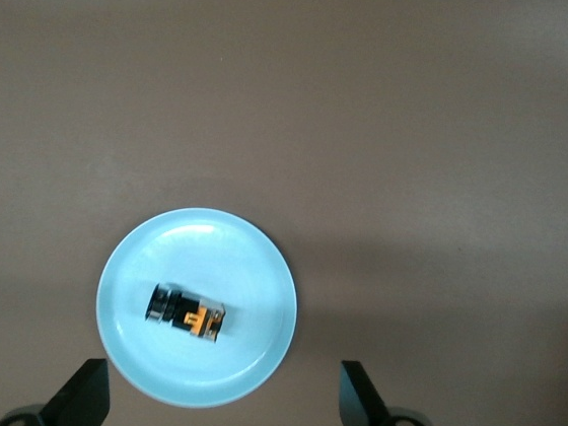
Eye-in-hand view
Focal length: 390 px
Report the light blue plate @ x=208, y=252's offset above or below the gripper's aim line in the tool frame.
2.6 cm up
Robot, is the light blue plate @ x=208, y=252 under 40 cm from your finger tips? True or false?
True
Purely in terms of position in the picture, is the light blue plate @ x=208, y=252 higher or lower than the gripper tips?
Higher
